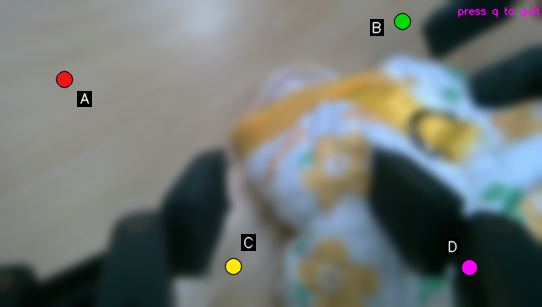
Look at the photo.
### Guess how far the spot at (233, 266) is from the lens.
137 millimeters.

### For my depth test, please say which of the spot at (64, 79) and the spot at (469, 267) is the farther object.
The spot at (64, 79).

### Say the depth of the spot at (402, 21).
246 millimeters.

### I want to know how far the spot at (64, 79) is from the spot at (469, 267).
224 millimeters.

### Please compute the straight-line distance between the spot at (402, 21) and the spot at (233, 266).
246 millimeters.

